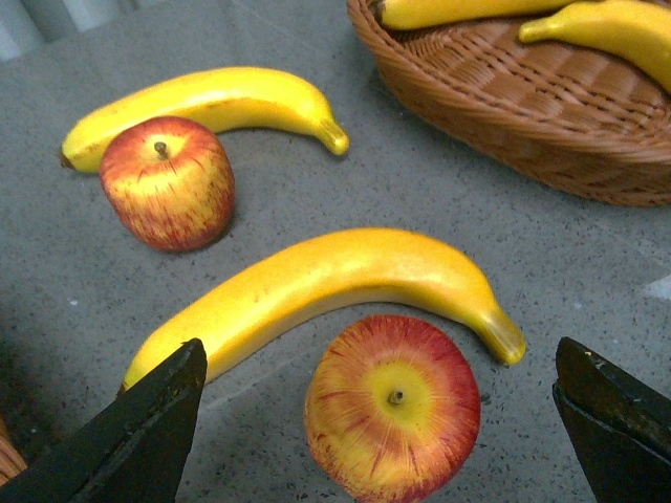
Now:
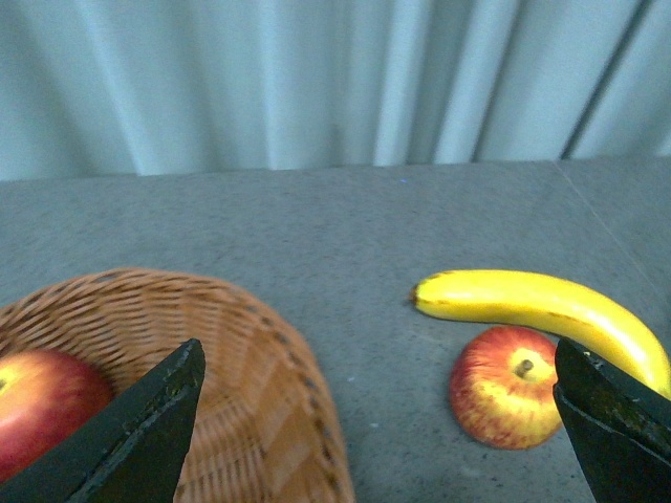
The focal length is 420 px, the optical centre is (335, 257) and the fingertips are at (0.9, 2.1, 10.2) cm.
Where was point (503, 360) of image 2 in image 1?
[129, 154]
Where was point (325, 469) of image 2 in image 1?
out of view
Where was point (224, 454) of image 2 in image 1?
out of view
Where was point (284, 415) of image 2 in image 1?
out of view
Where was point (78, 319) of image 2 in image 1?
out of view
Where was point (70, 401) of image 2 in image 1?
out of view
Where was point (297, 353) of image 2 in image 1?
out of view
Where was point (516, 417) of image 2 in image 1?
[157, 197]
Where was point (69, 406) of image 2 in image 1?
out of view
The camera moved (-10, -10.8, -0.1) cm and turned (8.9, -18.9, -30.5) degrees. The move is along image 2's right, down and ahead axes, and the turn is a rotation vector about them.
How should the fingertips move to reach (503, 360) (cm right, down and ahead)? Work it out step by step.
Match in image 1: (129, 154)
Lens distortion: small
Without the rotation = (129, 154) rotated by (-8.9, 18.9, 30.5) degrees = (334, 178)
Parallax in y = 178 - 360 = -182 px
Pixels from centre = 178 - 257 = -79 px
Depth = (focal length * move down - pixels from centre * move ahead) / parallax = (420 * (-10.8) - (-79) * (-0.1)) / (-182) = (-4536 - 7.9) / (-182) = -4543.9 / (-182) = 25.0 cm
Right of the camera = (x - centre x) * depth / focal length = (503 - 335) * 25.0 / 420 = 10.0 cm
Down from the camera = (y - centre y) * depth / focal length = (360 - 257) * 25.0 / 420 = 6.1 cm
From the fingertips = (right, down, depth) - fingertips = (10.0, 6.1, 25.0) - (0.9, 2.1, 10.2) = (9.1, 4.0, 14.8) cm
Between the fingers? no
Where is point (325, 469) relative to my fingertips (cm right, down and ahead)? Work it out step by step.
Match in image 1: out of view, so can't triangulate
Depth by eye: about 19.5 cm
Right of the camera: about -0.5 cm
Down from the camera: about 10.0 cm
From the fingertips = (right, down, depth) - fingertips = (-0.5, 10.0, 19.5) - (0.9, 2.1, 10.2) = (-1.4, 7.9, 9.3) cm
Between the fingers? no
